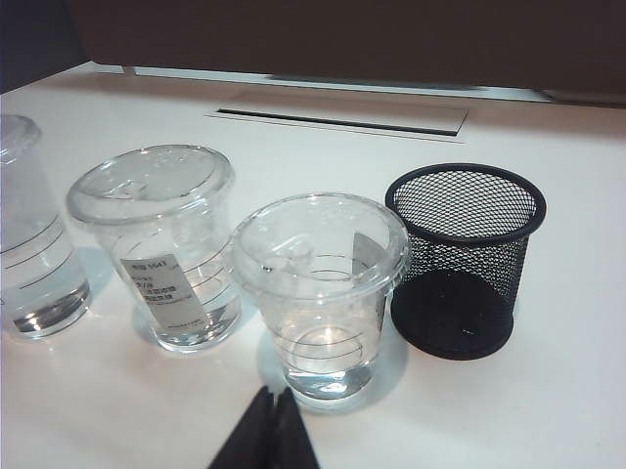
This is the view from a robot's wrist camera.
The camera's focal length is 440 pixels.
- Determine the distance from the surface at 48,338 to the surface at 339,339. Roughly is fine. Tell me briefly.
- Approximately 244 mm.
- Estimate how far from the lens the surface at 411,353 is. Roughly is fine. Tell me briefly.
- I'd estimate 301 mm.
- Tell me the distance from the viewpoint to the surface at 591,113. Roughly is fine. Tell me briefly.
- It's 579 mm away.
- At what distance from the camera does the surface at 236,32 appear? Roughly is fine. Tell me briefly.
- Its depth is about 749 mm.
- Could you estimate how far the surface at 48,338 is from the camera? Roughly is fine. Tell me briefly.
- Estimated at 340 mm.
